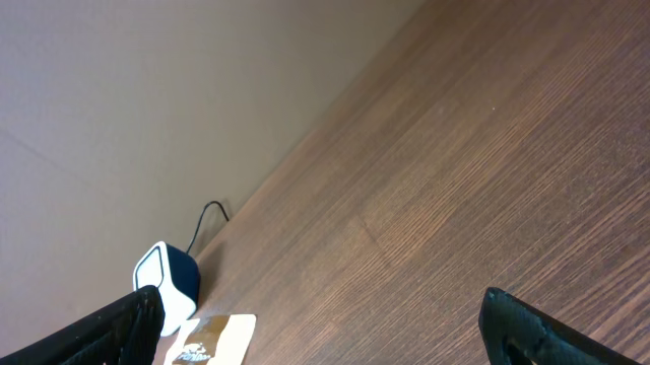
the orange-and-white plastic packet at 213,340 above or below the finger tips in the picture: below
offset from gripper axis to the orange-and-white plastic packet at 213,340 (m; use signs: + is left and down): [0.139, 0.287]
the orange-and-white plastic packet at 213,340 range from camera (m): 0.418
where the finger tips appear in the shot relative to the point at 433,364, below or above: above
